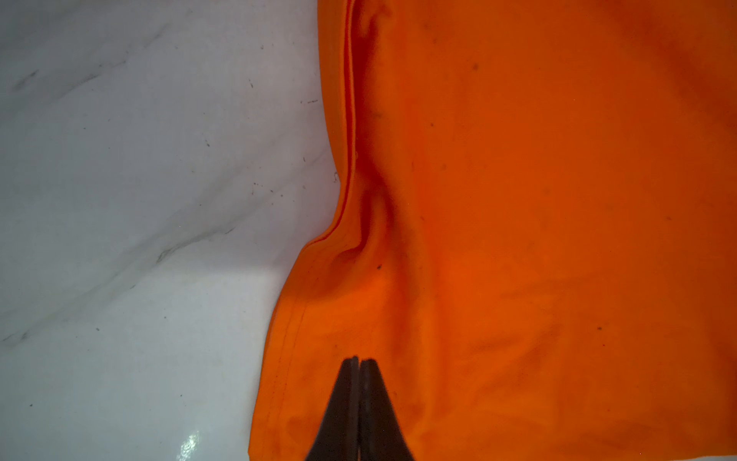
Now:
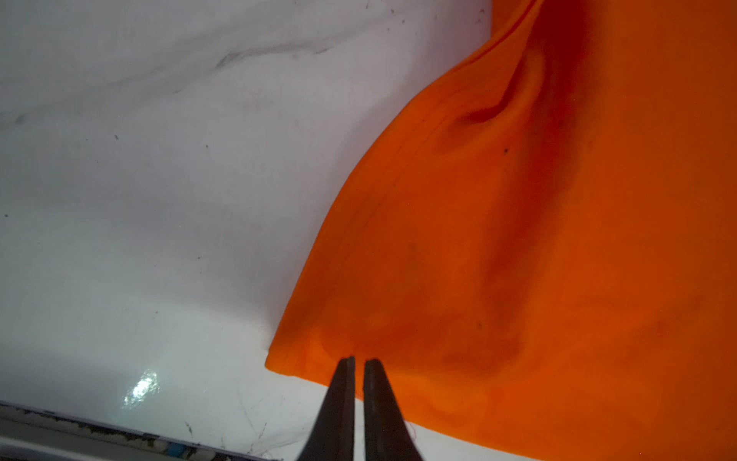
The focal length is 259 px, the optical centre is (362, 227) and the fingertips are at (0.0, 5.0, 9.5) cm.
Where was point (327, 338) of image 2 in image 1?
[291, 428]
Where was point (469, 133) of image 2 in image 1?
[347, 265]
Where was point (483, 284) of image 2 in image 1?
[391, 362]
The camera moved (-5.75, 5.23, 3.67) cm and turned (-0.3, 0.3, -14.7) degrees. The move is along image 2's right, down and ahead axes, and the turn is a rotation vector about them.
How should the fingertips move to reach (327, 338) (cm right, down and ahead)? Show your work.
Same point in image 1: (291, 428)
Lens distortion: small
Without the rotation = (291, 428) rotated by (0.3, -0.3, 14.7) degrees = (241, 402)
Parallax in x = 241 − 327 = -86 px
Pixels from centre = 241 − 362 = -121 px
Depth = (focal length × move right − pixels from centre × move ahead) / parallax = (259 × (-5.75) − (-121) × 3.67) / (-86) = (-1489.25 − (-444.07)) / (-86) = -1045.18 / (-86) = 12.2 cm
Right of the camera ≈ -1.6 cm
Down from the camera ≈ 4.9 cm
From the fingertips = (right, down, depth) − fingertips = (-1.6, 4.9, 12.2) − (0.0, 5.0, 9.5) = (-1.6, -0.1, 2.7) cm
Between the fingers? no
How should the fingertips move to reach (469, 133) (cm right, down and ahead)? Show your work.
Same point in image 1: (347, 265)
Lens distortion: small
Without the rotation = (347, 265) rotated by (0.3, -0.3, 14.7) degrees = (337, 258)
Parallax in x = 337 − 469 = -132 px
Pixels from centre = 337 − 362 = -25 px
Depth = (focal length × move right − pixels from centre × move ahead) / parallax = (259 × (-5.75) − (-25) × 3.67) / (-132) = (-1489.25 − (-91.75)) / (-132) = -1397.5 / (-132) = 10.6 cm
Right of the camera ≈ 4.4 cm
Down from the camera ≈ -3.6 cm
From the fingertips = (right, down, depth) − fingertips = (4.4, -3.6, 10.6) − (0.0, 5.0, 9.5) = (4.4, -8.6, 1.1) cm
Between the fingers? no
